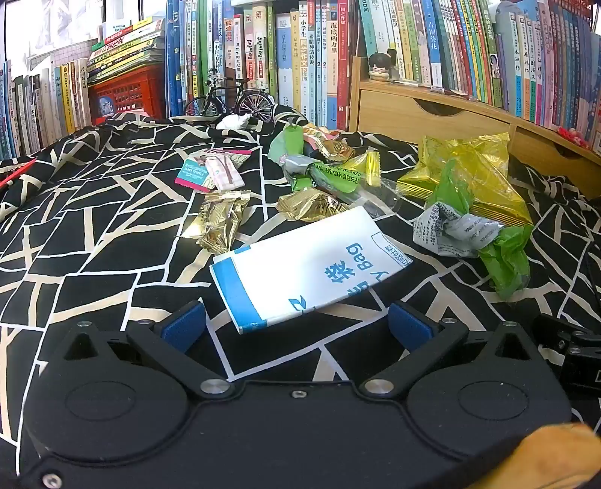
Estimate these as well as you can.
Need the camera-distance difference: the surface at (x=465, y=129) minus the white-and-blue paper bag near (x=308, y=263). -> 15.7 centimeters
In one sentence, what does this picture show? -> A robot gripper is in front of a white and blue packet and several crumpled wrappers on a patterned black cloth, with books lined up behind.
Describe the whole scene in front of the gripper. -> A black gripper with blue pads faces a white and blue packet lying on a black cloth with a pale line pattern. Crumpled gold, green and other wrappers are scattered around it. Behind them are rows of books, a red basket and a small model bicycle.
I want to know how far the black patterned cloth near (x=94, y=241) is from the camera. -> 20.2 centimeters
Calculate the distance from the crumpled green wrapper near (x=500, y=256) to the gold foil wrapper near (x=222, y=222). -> 19.0 centimeters
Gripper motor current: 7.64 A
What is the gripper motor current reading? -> 7.64 A
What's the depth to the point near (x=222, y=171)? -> 26.2 centimeters
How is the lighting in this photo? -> Bright, with a washed-out area at the top left
